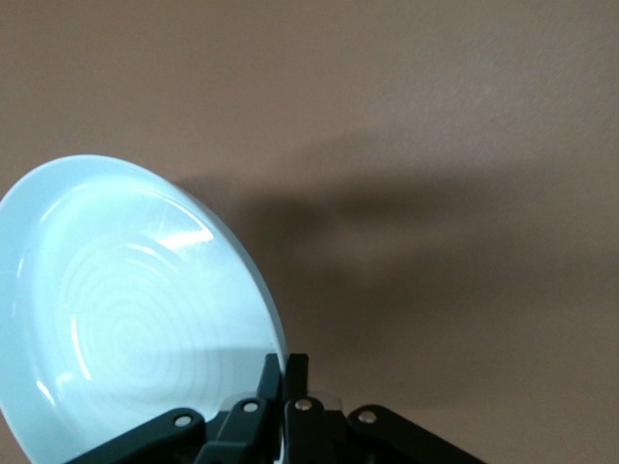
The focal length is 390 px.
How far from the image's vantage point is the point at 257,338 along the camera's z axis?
0.556ft

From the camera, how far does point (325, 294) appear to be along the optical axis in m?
0.265

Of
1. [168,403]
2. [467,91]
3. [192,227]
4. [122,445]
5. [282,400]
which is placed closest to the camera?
[122,445]

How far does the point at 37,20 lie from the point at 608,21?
0.374 m

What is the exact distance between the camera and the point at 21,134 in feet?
1.049

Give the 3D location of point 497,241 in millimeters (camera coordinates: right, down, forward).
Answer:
(111, 6, 226)

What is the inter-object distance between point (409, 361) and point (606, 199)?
14.8cm

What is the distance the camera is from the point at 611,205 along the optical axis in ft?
0.673

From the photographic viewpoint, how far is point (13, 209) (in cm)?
17.9

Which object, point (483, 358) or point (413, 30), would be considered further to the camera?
point (483, 358)

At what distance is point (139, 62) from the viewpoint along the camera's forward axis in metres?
0.275

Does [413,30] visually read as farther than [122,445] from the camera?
Yes

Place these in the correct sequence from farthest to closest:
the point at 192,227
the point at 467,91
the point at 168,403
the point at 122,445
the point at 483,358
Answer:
the point at 483,358 → the point at 467,91 → the point at 168,403 → the point at 192,227 → the point at 122,445

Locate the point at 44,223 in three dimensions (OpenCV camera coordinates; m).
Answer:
(-0.131, -0.004, 0.190)

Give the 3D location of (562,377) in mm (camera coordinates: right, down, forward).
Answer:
(152, 88, 228)

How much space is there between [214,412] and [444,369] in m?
0.149

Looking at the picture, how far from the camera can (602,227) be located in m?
0.208

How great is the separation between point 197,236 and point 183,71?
0.155 m

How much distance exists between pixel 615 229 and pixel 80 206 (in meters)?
0.275

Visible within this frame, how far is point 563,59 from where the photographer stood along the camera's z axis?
0.200 meters

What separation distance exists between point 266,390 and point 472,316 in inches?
6.23

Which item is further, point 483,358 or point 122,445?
point 483,358

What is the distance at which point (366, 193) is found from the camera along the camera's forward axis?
0.244 metres
